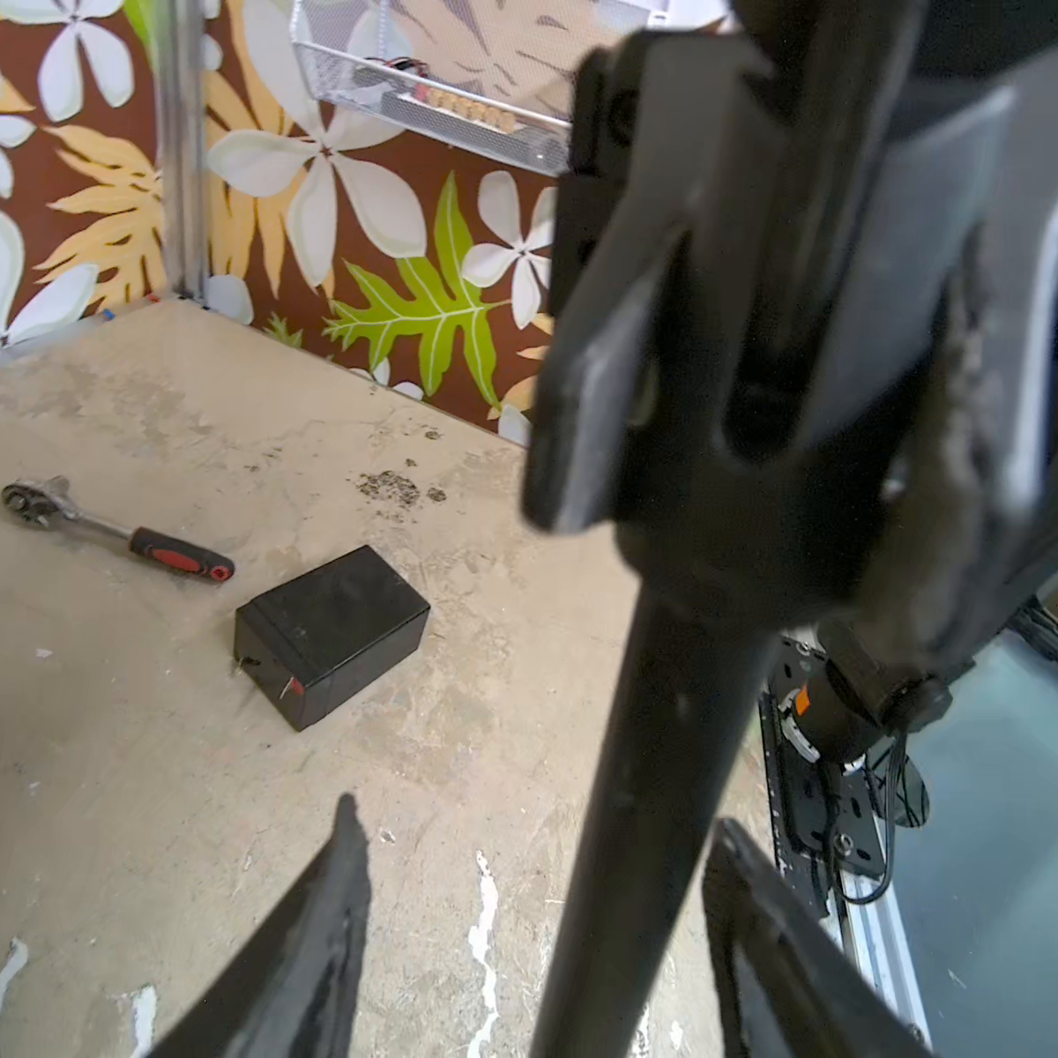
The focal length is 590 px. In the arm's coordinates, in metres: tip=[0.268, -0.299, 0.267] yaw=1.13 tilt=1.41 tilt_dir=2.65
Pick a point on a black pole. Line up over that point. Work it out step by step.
Black pole: at (649, 778)
Where the gripper would land: (546, 855)
Offset right in the image ≈ 0.002 m
Offset up in the image ≈ -0.007 m (as if seen from straight overhead; perspective puts the point's pixel above the landing spot)
Image right, in the arm's axes = (cos(yaw), sin(yaw)) = (cos(1.13), sin(1.13)) = (0.427, 0.904)
Image up, in the arm's axes = (-sin(yaw), cos(yaw)) = (-0.904, 0.427)
Move = offset right · image right + offset up · image up = 0.002 · (0.427, 0.904) + (-0.007) · (-0.904, 0.427) = (0.007, -0.001) m
Target = tip + move = (0.268, -0.299) + (0.007, -0.001) = (0.275, -0.300) m
Length of the move = √(0.007² + (-0.001)²) = 0.007 m
Already lined up (within 0.02 m)? 0.007 < 0.02, so yes
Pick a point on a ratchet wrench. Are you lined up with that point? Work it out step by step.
Ratchet wrench: at (117, 533)
Where the gripper would land: (546, 855)
Offset right in the image ≈ -0.235 m
Offset up in the image ≈ 0.275 m
Image right, in the arm's axes = (cos(yaw), sin(yaw)) = (cos(1.13), sin(1.13)) = (0.427, 0.904)
Image up, in the arm's axes = (-sin(yaw), cos(yaw)) = (-0.904, 0.427)
Move = offset right · image right + offset up · image up = -0.235 · (0.427, 0.904) + 0.275 · (-0.904, 0.427) = (-0.349, -0.095) m
Target = tip + move = (0.268, -0.299) + (-0.349, -0.095) = (-0.081, -0.394) m
Length of the move = √((-0.349)² + (-0.095)²) = 0.362 m
Lined up (within 0.02 m)? 0.362 ≥ 0.02, so no
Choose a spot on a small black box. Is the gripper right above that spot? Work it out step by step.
Small black box: at (331, 631)
Where the gripper would land: (546, 855)
Offset right in the image ≈ -0.075 m
Offset up in the image ≈ 0.208 m
Image right, in the arm's axes = (cos(yaw), sin(yaw)) = (cos(1.13), sin(1.13)) = (0.427, 0.904)
Image up, in the arm's axes = (-sin(yaw), cos(yaw)) = (-0.904, 0.427)
Move = offset right · image right + offset up · image up = -0.075 · (0.427, 0.904) + 0.208 · (-0.904, 0.427) = (-0.220, 0.021) m
Target = tip + move = (0.268, -0.299) + (-0.220, 0.021) = (0.048, -0.278) m
Length of the move = √((-0.220)² + 0.021²) = 0.221 m
Lined up (within 0.02 m)? 0.221 ≥ 0.02, so no
